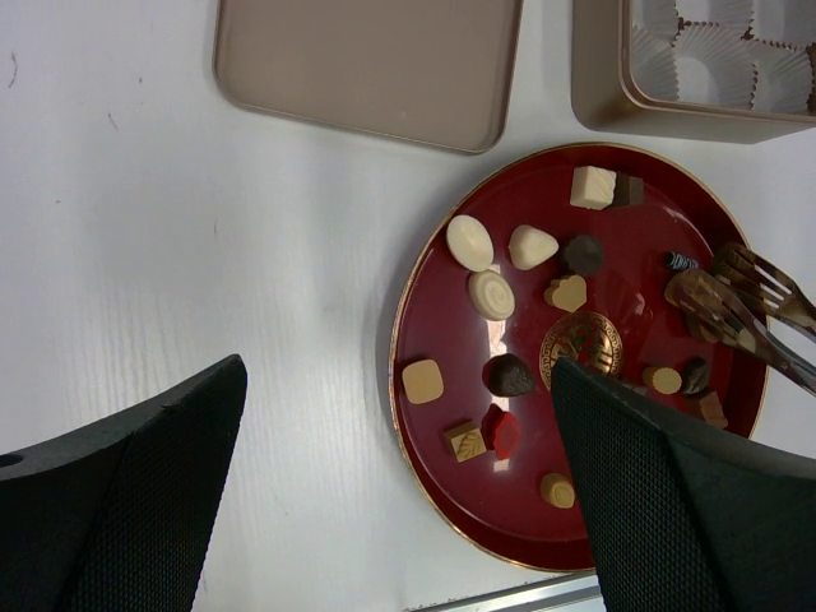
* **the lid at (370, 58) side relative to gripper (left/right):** Left.
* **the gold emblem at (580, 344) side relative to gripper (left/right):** Right.
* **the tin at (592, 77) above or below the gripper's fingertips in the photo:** Above.
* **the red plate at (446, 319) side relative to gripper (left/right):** Right.
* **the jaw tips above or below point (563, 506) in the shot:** Above.
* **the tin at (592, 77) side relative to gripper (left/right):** Right.
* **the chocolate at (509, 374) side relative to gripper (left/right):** Right.
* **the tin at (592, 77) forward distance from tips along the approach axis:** 9.8 inches.
